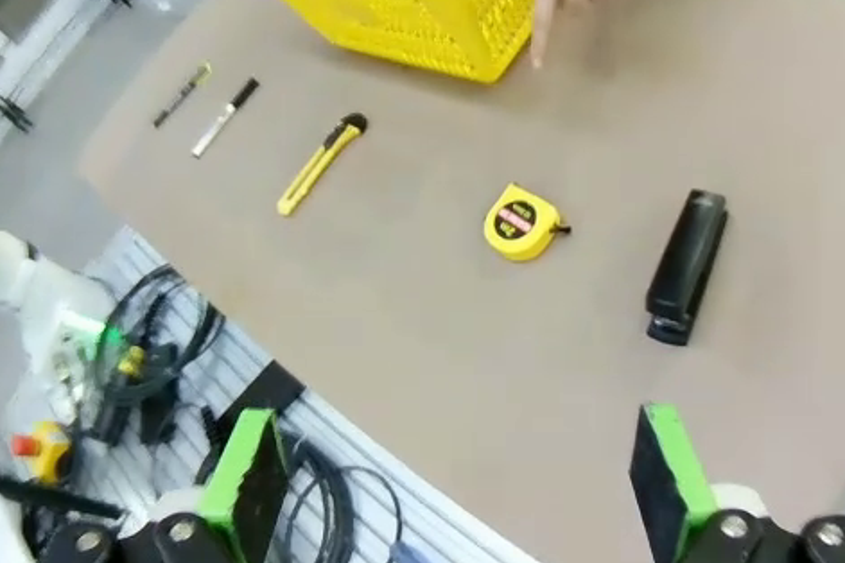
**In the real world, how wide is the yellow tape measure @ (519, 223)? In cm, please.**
6.3

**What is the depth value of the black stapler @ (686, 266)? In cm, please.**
44.7

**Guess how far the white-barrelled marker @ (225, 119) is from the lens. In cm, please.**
86.3

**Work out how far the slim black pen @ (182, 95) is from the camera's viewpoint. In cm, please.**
96.0

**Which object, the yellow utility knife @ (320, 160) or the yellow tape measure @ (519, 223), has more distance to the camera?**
yellow utility knife

